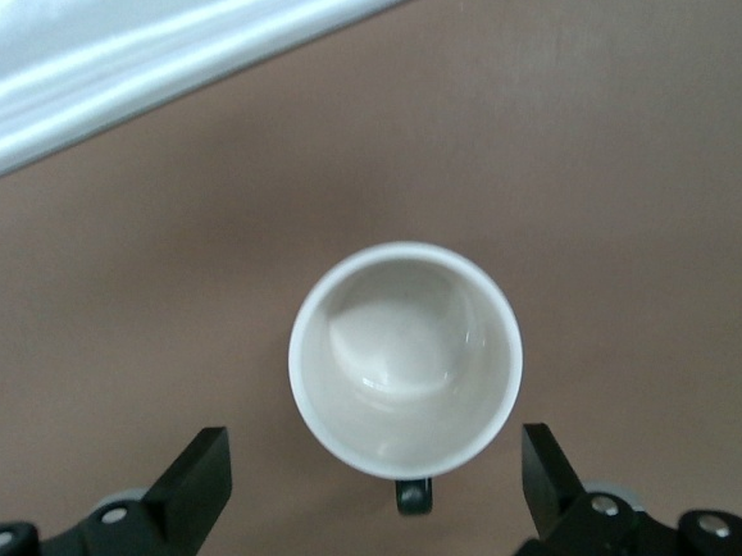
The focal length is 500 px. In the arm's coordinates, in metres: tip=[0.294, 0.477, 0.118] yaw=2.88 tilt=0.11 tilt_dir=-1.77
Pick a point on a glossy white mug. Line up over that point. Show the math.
Glossy white mug: at (406, 356)
Where the gripper would land: (390, 353)
Offset right in the picture ~ 0.010 m
Offset up in the picture ~ -0.002 m
Picture right, in the arm's axes = (cos(yaw), sin(yaw)) = (cos(2.88), sin(2.88)) = (-0.966, 0.259)
Picture up, in the arm's axes = (-sin(yaw), cos(yaw)) = (-0.259, -0.966)
Move = offset right * picture right + offset up * picture up = 0.010 * (-0.966, 0.259) + (-0.002) * (-0.259, -0.966) = (-0.009, 0.005) m
Goal = tip + move = (0.294, 0.477) + (-0.009, 0.005) = (0.285, 0.482) m
Length of the move = sqrt((-0.009)**2 + 0.005**2) = 0.010 m
Lined up before the move (within 0.02 m)? 0.010 < 0.02, so yes
